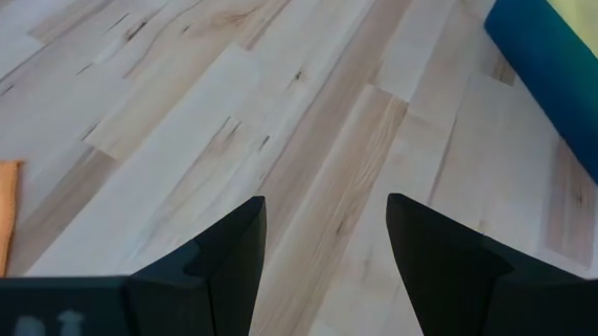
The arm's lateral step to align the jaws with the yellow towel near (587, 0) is 28 cm to the right.
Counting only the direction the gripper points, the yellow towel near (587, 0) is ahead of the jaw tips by 27 cm.
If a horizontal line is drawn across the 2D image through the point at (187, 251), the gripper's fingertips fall above it.
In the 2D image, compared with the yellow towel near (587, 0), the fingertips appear lower.
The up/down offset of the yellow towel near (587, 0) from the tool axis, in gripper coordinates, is 8 cm up.
